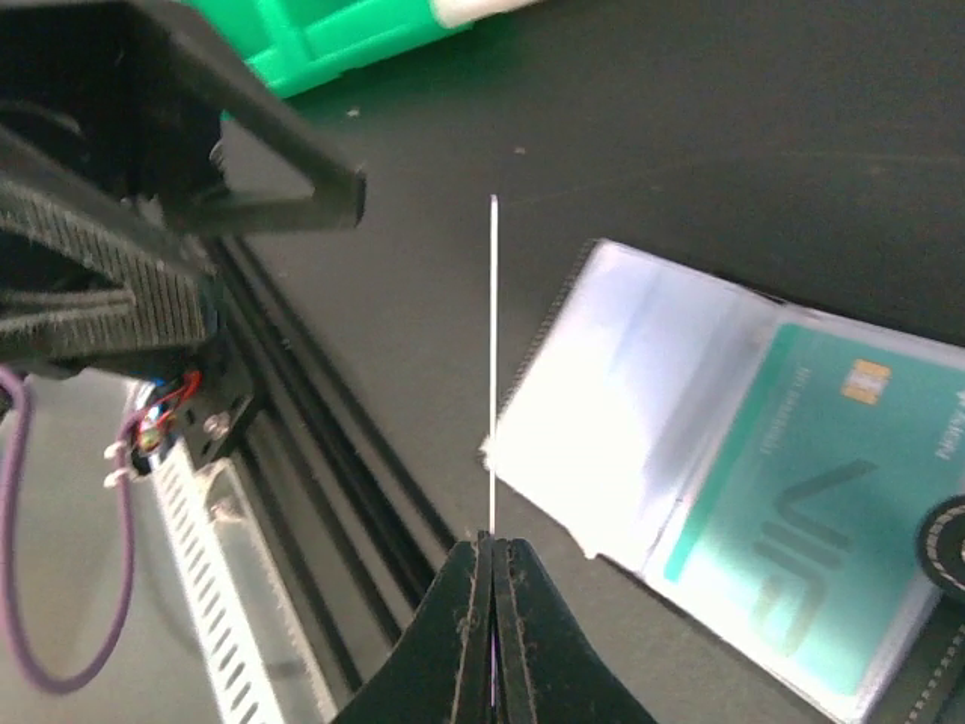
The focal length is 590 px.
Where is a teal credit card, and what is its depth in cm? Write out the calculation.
Pixel: (842, 445)
Edge pixels: (758, 647), (901, 354)
Apparent size = sqrt((901 - 758)**2 + (647 - 354)**2) = 326 px
Actual size ~ 8.6 cm
Distance = focal length * actual size / apparent size = 590 * 8.6 / 326 = 15.6 cm
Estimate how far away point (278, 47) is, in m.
0.359
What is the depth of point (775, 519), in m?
0.161
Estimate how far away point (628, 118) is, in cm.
24.3
